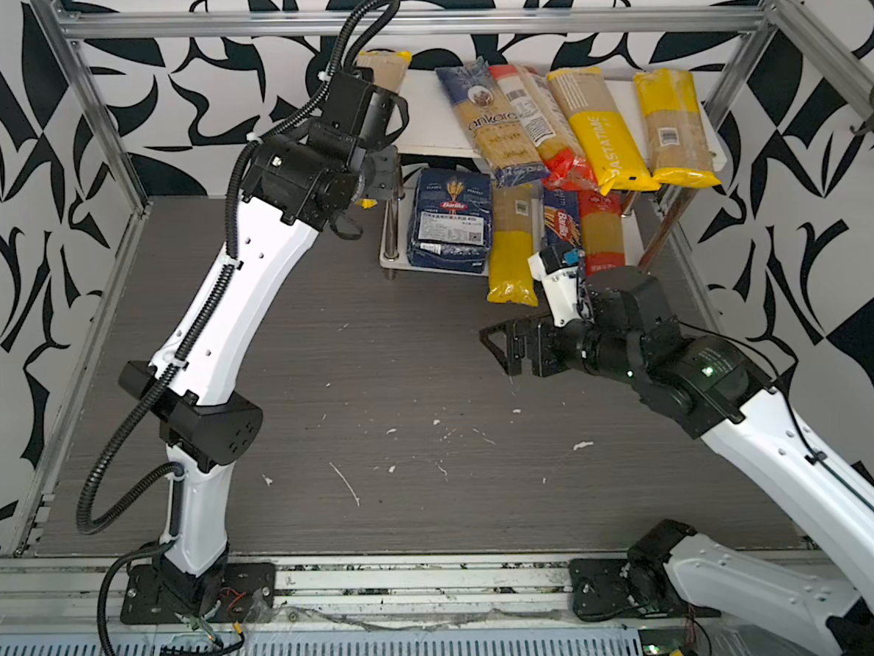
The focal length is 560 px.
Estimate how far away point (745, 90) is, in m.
1.022
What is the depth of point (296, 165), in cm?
47.6
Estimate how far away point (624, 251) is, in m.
1.031
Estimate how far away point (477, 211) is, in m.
1.030
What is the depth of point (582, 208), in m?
1.096
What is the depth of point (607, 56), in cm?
102.3
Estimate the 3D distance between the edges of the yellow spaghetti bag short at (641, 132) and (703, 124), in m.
0.085
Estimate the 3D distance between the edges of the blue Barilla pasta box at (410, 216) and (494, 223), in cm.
15.3
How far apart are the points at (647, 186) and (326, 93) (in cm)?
47.4
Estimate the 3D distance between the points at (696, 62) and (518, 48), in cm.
32.9
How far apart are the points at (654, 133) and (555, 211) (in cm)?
28.4
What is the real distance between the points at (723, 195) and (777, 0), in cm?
34.7
